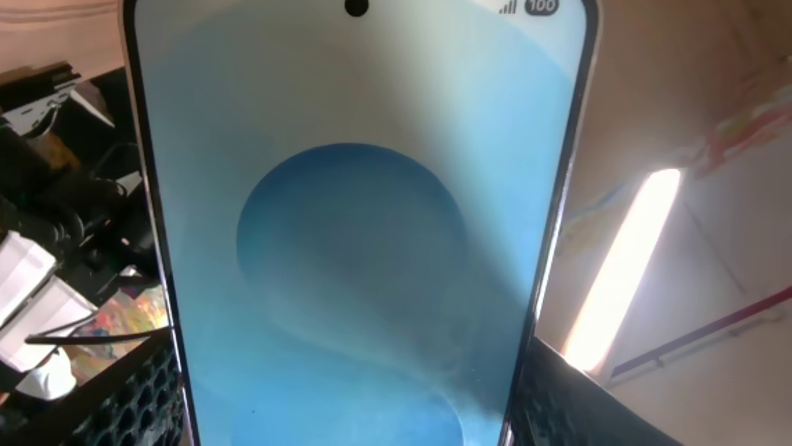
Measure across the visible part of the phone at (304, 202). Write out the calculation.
True size ≈ 6.9 cm
Opposite edges: (151, 202), (561, 202)
Size in pixels = 561 − 151 = 410 px
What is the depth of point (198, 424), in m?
0.094
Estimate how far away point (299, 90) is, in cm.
6.9
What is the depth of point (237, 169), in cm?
7.4
